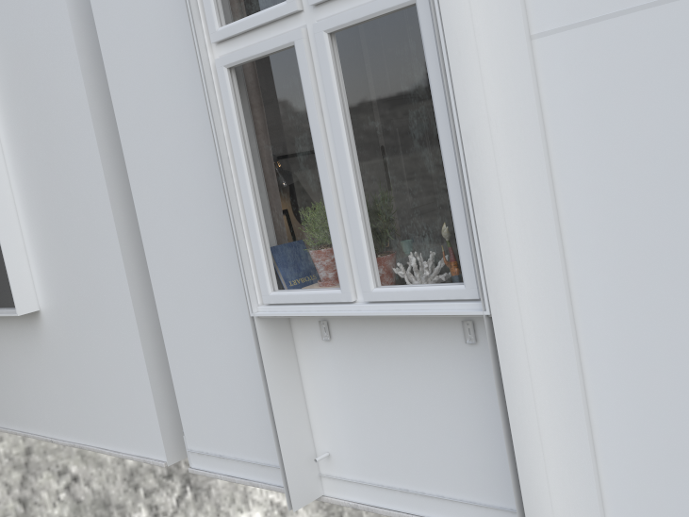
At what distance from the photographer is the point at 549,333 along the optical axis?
2.47m

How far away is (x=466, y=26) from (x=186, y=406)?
91.4 inches

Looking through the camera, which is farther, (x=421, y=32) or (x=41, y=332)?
(x=41, y=332)

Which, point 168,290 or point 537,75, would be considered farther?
point 168,290

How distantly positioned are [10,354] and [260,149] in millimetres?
2940

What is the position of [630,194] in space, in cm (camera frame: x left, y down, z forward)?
(-76, -17, 224)

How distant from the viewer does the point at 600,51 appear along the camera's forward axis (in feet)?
7.25

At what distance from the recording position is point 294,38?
2762mm

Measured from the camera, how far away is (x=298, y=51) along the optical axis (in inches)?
109

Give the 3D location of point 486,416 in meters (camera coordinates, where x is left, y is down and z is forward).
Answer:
(-0.46, 0.51, 2.73)

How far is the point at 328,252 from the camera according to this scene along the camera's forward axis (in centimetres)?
290

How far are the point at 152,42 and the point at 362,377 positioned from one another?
1664 millimetres

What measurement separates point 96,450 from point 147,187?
169 centimetres

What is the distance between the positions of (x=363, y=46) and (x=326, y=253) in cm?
72

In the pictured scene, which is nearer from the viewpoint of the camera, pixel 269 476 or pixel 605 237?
pixel 605 237

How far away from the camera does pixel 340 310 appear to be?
287 centimetres

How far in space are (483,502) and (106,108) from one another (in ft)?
8.34

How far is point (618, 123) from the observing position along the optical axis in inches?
87.3

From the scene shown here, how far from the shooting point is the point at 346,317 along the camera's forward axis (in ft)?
9.38

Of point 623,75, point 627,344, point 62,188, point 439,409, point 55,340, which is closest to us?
point 623,75

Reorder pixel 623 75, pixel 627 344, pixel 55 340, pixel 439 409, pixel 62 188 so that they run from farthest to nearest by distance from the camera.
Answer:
1. pixel 55 340
2. pixel 62 188
3. pixel 439 409
4. pixel 627 344
5. pixel 623 75

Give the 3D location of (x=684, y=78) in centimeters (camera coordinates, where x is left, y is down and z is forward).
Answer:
(-84, -44, 208)

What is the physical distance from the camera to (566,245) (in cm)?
240
